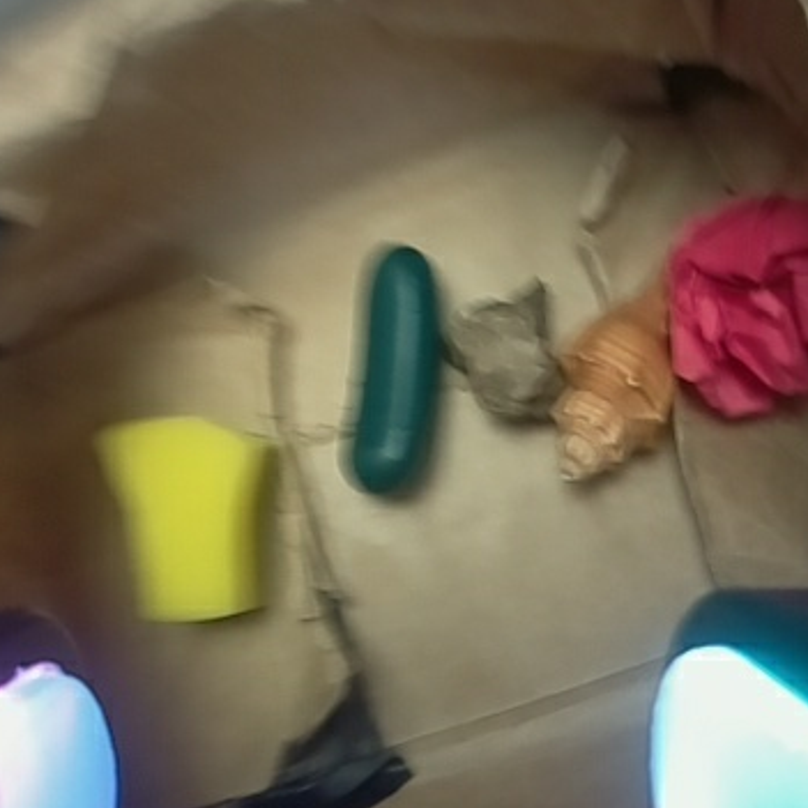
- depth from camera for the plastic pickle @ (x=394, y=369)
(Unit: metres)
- 0.211 metres
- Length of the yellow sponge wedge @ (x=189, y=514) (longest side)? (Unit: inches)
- 2.1 inches
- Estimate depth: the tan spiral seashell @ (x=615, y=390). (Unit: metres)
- 0.198 metres
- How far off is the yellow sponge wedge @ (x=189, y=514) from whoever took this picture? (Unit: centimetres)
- 20.1 centimetres
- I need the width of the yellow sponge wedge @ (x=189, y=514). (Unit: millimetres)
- 38 millimetres
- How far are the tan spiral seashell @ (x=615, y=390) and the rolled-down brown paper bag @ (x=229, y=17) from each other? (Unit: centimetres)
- 13.6 centimetres
